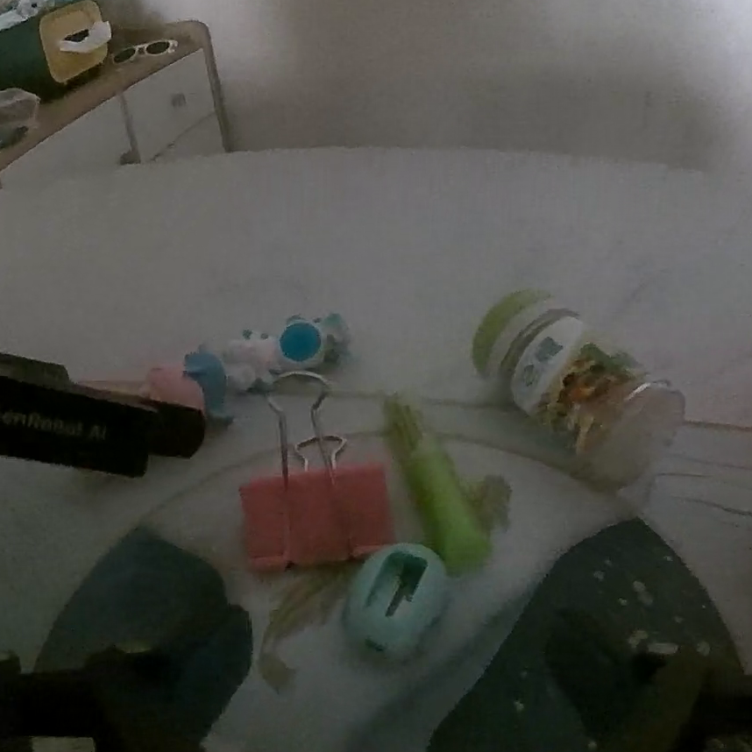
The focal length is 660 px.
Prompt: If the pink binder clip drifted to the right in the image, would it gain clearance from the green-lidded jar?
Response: no

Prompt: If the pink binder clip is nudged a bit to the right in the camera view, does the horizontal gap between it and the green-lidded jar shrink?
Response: yes

